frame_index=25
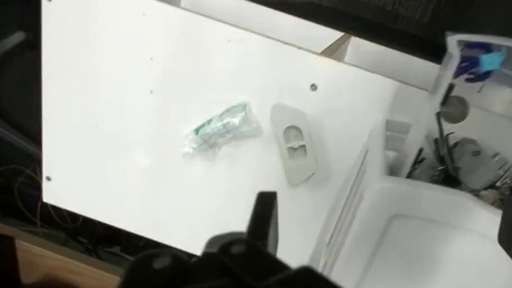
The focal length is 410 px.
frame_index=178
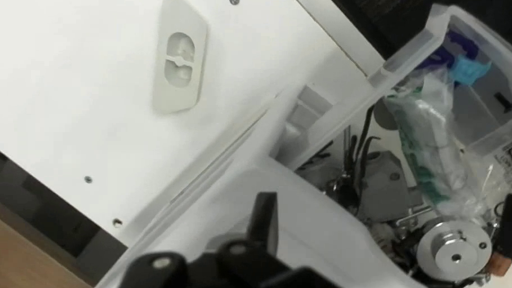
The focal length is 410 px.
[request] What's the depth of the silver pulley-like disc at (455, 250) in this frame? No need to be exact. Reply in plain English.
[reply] The photo places the silver pulley-like disc at (455, 250) at a depth of 24 centimetres.
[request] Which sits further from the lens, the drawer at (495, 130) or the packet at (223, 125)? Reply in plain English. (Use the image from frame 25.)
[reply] Out of the packet at (223, 125) and the drawer at (495, 130), the one further from the camera is the packet.
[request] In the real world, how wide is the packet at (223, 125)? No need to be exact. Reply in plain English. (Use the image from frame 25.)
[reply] The breadth of the packet at (223, 125) is about 4 centimetres.
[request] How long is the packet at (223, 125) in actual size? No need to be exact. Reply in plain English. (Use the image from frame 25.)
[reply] Along its longest axis, the packet at (223, 125) measures 8 centimetres.
